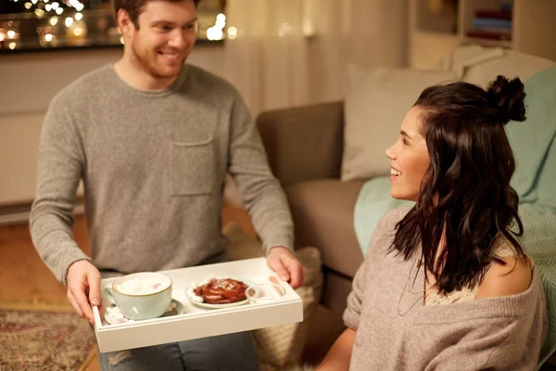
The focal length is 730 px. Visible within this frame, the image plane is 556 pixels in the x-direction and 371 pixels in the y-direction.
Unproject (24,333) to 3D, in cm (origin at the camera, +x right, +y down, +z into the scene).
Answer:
(-81, 47, 233)

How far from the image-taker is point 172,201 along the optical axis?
1757 mm

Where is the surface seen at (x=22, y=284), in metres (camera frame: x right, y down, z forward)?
(-0.96, 0.37, 2.74)

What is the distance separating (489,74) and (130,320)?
53.0 inches

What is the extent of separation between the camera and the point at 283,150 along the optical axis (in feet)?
7.63

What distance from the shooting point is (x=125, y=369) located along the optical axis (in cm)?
151

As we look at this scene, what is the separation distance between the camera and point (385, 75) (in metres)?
2.39

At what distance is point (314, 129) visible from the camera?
2381mm

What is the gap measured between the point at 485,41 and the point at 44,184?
187cm

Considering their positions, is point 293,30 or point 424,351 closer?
point 424,351

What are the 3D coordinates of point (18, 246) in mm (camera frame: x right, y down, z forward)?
(-1121, 262, 3148)

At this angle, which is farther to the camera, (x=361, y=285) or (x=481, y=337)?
(x=361, y=285)

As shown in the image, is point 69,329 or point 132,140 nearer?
point 132,140

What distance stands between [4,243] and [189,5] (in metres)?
1.90

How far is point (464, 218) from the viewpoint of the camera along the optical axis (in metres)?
1.17

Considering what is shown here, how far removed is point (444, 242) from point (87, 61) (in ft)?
8.12

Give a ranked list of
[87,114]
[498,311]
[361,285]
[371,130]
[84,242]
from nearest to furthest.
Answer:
[498,311], [361,285], [87,114], [371,130], [84,242]

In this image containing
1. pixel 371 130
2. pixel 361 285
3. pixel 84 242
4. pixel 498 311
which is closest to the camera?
pixel 498 311

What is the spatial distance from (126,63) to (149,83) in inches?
2.9

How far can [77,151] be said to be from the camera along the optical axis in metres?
1.69

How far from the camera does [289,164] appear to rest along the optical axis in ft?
7.70

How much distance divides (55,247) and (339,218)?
0.84 metres

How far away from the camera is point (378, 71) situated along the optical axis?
2.42m
